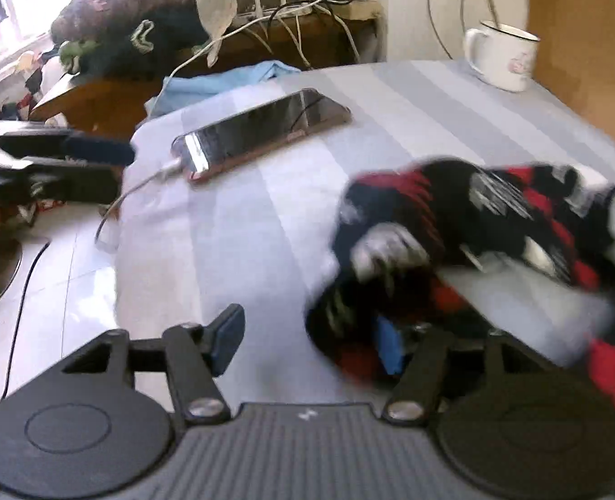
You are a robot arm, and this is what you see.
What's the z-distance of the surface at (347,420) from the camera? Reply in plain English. Seen from the camera, the surface at (347,420) lies at a depth of 2.2 in.
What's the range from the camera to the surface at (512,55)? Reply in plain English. Measured from the camera, the surface at (512,55) is 10.8 in away.
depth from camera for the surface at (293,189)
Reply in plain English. The z-distance from the camera to the surface at (293,189) is 8.1 in.
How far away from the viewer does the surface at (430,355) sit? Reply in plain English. The camera is separated from the surface at (430,355) by 3.0 in.
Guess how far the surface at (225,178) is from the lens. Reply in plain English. The surface at (225,178) sits 8.8 in from the camera.
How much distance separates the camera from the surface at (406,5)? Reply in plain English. The surface at (406,5) sits 17.8 in from the camera.
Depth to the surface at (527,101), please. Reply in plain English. From where the picture was taken, the surface at (527,101) is about 11.1 in away.
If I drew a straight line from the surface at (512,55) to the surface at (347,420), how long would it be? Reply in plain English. A straight line from the surface at (512,55) to the surface at (347,420) would be 15.5 in long.
